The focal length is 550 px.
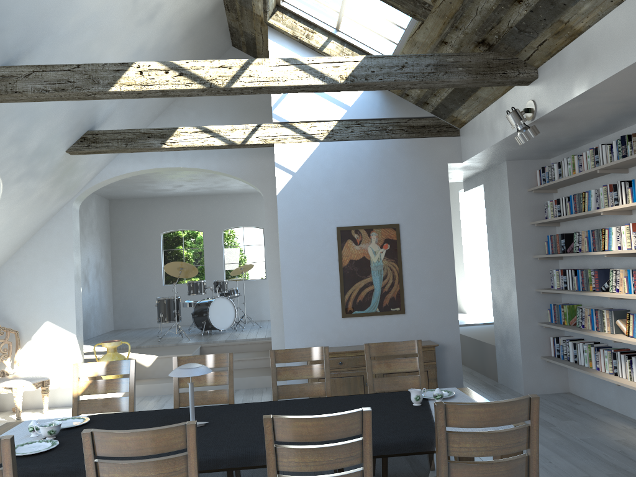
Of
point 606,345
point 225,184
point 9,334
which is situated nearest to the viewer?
point 606,345

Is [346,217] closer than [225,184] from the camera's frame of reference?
Yes

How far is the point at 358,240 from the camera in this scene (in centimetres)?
638

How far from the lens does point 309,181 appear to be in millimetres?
6383

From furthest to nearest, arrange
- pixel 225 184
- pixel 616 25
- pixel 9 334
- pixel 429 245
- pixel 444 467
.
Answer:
pixel 225 184 > pixel 9 334 > pixel 429 245 > pixel 616 25 > pixel 444 467

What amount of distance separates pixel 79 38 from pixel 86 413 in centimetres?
315

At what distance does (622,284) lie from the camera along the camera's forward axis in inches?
199

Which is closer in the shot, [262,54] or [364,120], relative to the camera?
[364,120]

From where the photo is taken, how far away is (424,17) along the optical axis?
15.4 ft

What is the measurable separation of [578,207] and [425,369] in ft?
7.69

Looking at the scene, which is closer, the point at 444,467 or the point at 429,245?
the point at 444,467

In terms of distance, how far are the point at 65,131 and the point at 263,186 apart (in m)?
2.64

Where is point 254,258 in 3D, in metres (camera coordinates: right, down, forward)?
(-1.46, 0.47, 12.78)

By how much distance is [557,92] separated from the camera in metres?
4.31

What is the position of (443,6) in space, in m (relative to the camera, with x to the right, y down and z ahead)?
(1.01, -1.86, 4.42)

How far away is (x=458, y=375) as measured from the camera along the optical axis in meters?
6.38

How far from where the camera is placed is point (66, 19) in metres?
4.46

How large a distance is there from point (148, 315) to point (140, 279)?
2.72 feet

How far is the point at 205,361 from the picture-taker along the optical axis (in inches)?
169

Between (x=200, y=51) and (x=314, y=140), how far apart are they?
199 cm

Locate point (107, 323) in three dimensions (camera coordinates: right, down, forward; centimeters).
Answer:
(-456, 184, 1195)

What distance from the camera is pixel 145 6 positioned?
522cm

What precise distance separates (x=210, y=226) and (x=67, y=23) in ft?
27.2
